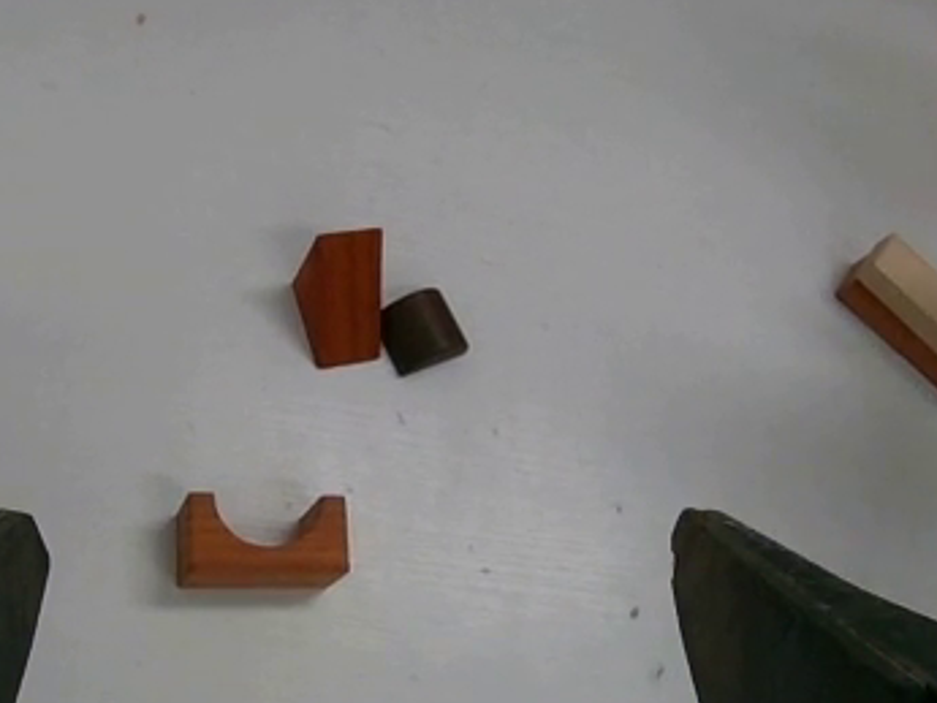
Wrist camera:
<question>Putting the small dark block at (425, 329) into the spot the orange arch block at (262, 541) currently occupies means moving it which way in the image, left or right?</question>
<answer>left</answer>
<question>If a reach ended at the orange arch block at (262, 541) instead of the small dark block at (425, 329), which way must the arm go to fix it, right or left?</question>
<answer>right</answer>
